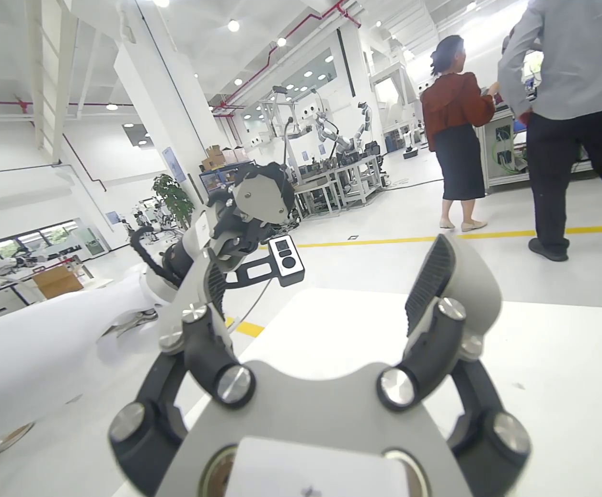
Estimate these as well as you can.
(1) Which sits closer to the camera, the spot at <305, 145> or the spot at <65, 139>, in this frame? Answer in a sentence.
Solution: The spot at <305, 145> is nearer the lens.
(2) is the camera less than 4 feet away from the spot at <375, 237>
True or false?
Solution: false
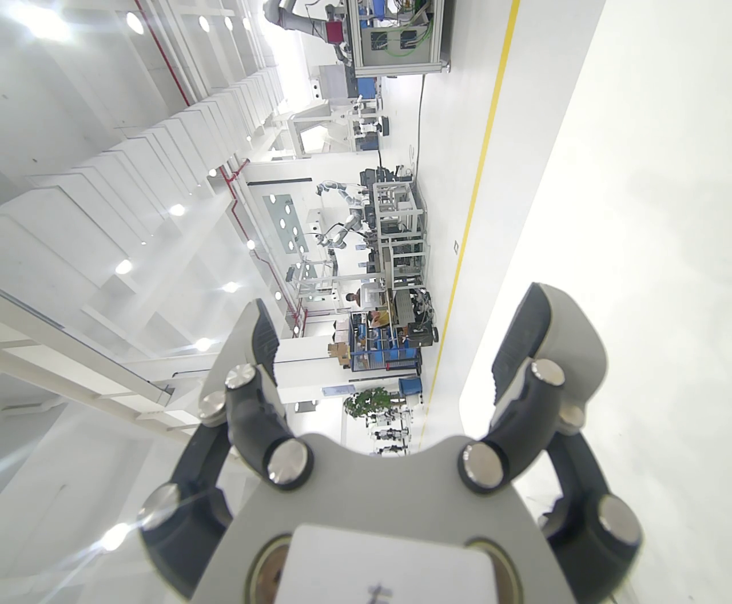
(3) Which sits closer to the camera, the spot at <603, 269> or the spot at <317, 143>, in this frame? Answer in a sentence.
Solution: The spot at <603, 269> is nearer the lens.
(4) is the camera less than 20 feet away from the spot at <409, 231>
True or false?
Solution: true
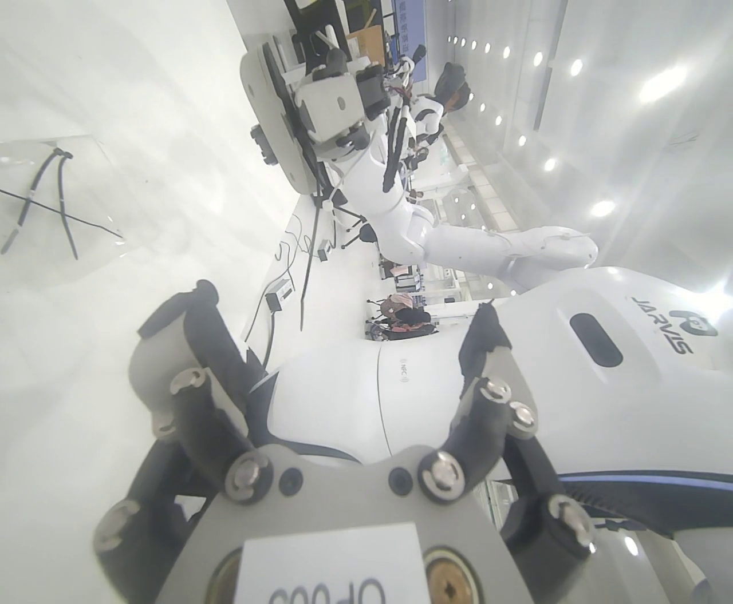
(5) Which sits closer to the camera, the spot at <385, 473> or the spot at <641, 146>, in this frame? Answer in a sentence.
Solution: The spot at <385, 473> is nearer the lens.
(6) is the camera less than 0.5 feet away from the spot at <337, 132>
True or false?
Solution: false
